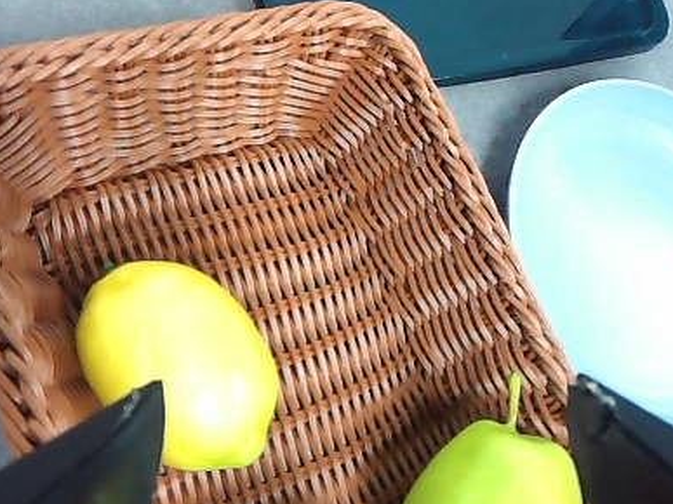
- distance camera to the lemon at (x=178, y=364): 26 cm.
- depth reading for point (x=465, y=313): 33 cm.
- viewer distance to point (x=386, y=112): 34 cm.
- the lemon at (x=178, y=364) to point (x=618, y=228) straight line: 27 cm.
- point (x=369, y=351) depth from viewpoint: 34 cm.
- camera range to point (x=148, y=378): 26 cm.
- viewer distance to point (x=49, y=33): 34 cm.
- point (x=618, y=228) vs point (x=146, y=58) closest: Point (x=146, y=58).
